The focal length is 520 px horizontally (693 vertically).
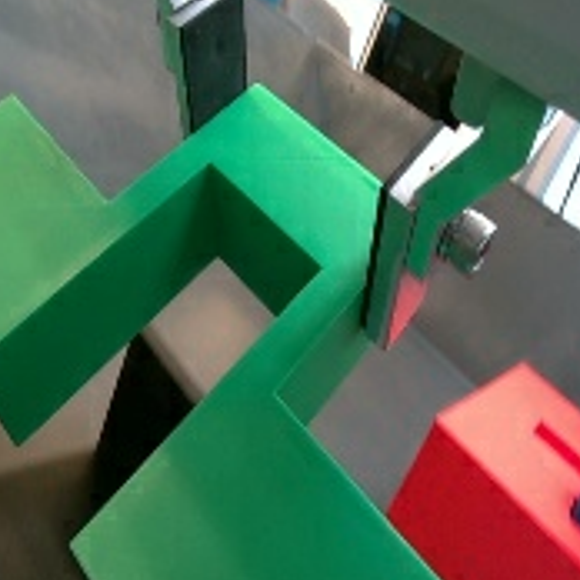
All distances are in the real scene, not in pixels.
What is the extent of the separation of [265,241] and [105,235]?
0.042 m

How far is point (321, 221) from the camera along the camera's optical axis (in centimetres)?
13.8

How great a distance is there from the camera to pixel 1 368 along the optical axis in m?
0.119

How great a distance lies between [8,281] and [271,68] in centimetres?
45.9

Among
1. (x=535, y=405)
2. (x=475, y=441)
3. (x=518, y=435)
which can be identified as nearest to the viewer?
(x=475, y=441)

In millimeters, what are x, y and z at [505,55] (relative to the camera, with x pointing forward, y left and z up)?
(75, -30, 24)

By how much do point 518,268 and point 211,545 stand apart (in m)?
0.489

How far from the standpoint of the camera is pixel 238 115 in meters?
0.158

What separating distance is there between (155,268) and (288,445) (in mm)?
63

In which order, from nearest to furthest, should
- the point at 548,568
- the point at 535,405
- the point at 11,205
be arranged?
the point at 11,205 < the point at 548,568 < the point at 535,405

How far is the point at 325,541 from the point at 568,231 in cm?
48.9

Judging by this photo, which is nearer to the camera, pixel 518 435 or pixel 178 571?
pixel 178 571

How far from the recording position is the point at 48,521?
15.4 centimetres

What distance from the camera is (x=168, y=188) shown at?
0.142 m

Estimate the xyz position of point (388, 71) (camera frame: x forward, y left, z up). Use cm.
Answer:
(269.6, -49.3, 82.4)

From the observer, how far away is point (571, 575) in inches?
8.37

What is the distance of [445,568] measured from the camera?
241mm

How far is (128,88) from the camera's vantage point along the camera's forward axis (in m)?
0.375

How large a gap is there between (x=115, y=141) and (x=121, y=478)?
0.735 feet

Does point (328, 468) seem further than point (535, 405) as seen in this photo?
No

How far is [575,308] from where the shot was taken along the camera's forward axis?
0.493 m

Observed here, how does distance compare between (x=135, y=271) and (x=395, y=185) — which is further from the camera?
(x=135, y=271)

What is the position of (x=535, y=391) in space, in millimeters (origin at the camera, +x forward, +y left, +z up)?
(385, -179, -56)
